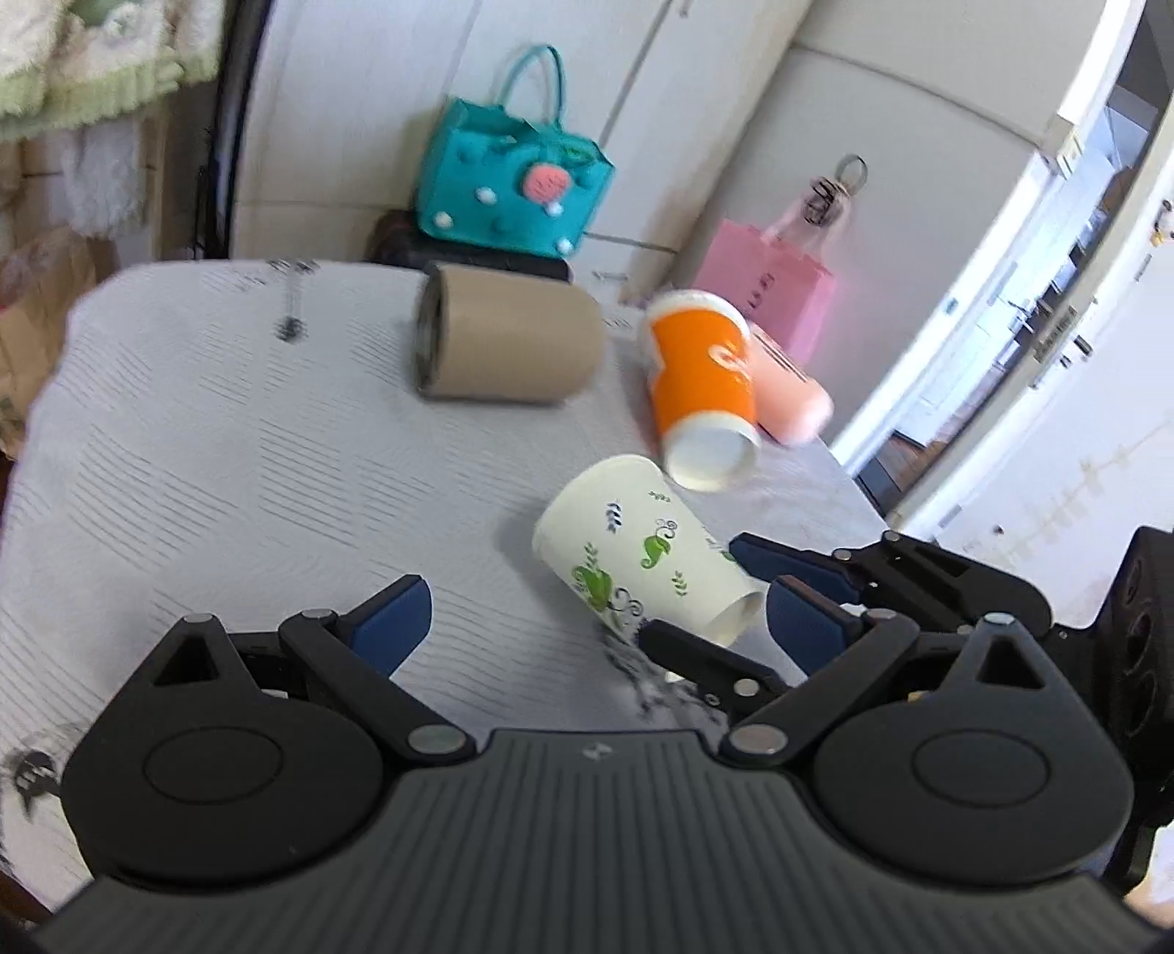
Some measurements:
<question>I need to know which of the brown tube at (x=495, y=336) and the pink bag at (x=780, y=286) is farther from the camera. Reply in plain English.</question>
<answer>Comparing the brown tube at (x=495, y=336) with the pink bag at (x=780, y=286), the object at greater depth is the pink bag.</answer>
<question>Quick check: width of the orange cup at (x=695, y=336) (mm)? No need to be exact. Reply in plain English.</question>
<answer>To grasp the orange cup at (x=695, y=336), the gripper must open about 65 mm.</answer>
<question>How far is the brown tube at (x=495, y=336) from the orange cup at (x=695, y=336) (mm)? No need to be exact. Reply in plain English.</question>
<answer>The actual distance between the brown tube at (x=495, y=336) and the orange cup at (x=695, y=336) is close to 146 mm.</answer>
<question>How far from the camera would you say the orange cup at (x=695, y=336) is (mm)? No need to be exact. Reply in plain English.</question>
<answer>The picture puts the orange cup at (x=695, y=336) at a depth of 359 mm.</answer>
